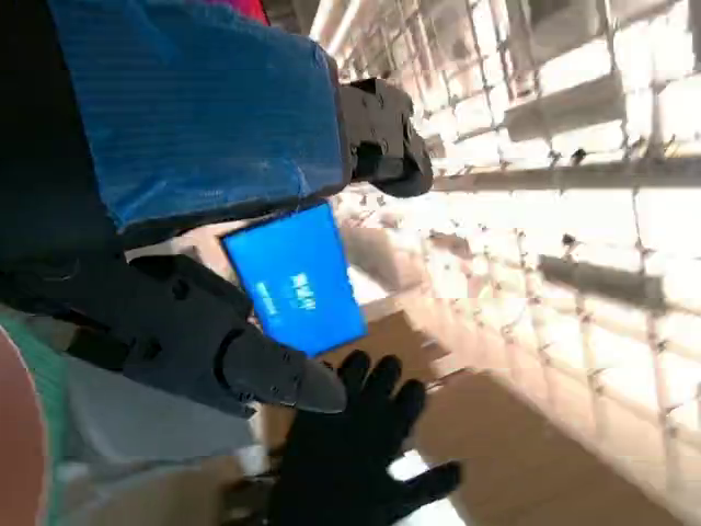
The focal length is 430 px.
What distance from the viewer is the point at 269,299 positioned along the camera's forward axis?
1.175m

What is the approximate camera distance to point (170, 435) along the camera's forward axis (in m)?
0.961

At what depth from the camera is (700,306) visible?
2.274m

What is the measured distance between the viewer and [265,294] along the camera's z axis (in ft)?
3.824

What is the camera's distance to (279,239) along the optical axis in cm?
114.3

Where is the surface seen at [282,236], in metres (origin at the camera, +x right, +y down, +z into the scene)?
(-0.178, -0.079, 1.143)

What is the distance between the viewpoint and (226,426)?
993mm

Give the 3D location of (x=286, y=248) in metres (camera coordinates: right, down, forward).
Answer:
(-0.168, -0.047, 1.157)

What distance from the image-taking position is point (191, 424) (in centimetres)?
97.5

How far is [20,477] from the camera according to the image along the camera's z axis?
0.262 meters

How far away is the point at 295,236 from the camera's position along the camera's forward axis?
3.804 ft
